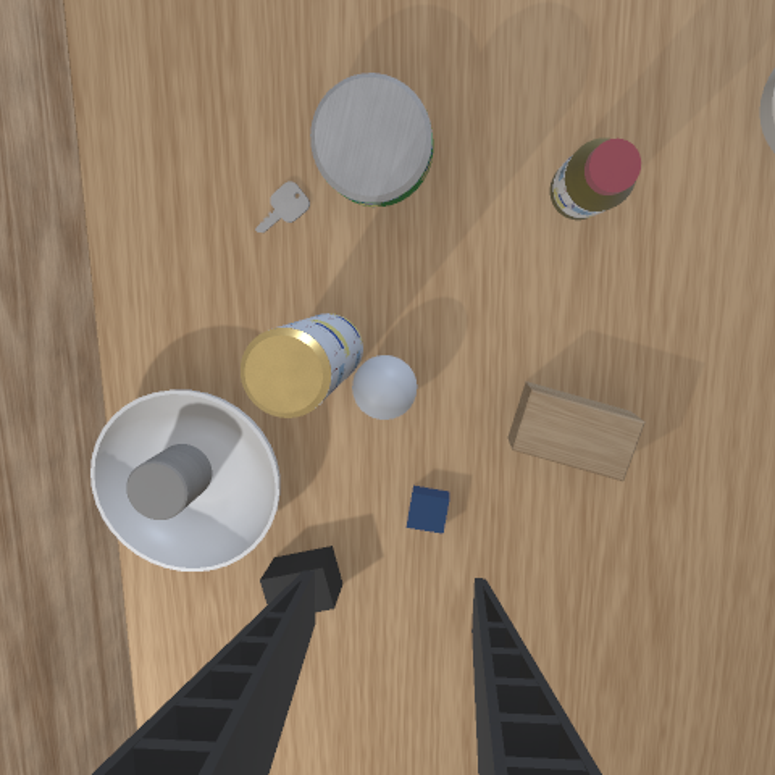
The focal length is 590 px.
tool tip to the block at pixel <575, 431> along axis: 29.6 cm
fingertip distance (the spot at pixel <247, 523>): 37.6 cm
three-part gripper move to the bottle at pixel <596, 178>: 9.8 cm right, 12.1 cm up, 24.2 cm forward
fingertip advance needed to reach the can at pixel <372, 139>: 30.8 cm
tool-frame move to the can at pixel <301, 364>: 7.1 cm left, 1.7 cm up, 20.3 cm forward
